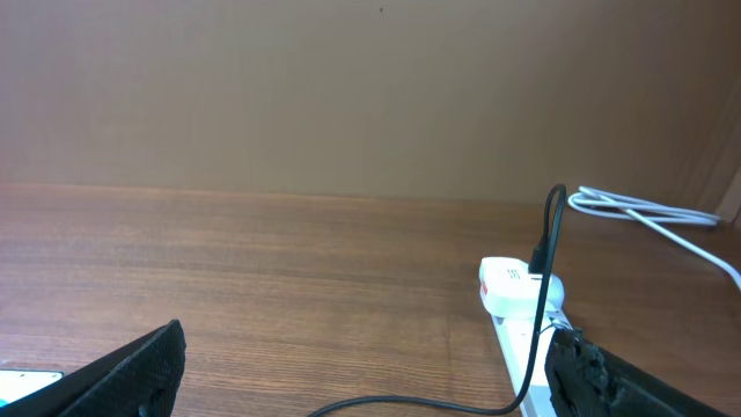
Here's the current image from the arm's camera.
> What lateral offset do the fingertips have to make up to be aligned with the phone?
0.273 metres left
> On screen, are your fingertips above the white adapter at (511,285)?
no
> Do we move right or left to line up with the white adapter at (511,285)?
right
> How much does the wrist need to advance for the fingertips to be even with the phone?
0.137 metres
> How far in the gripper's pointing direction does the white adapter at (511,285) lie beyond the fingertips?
0.206 metres
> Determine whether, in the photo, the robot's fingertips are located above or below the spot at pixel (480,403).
above
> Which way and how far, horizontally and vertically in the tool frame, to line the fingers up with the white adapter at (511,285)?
0.128 metres right, then 0.132 metres down
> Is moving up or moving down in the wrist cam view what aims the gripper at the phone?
down
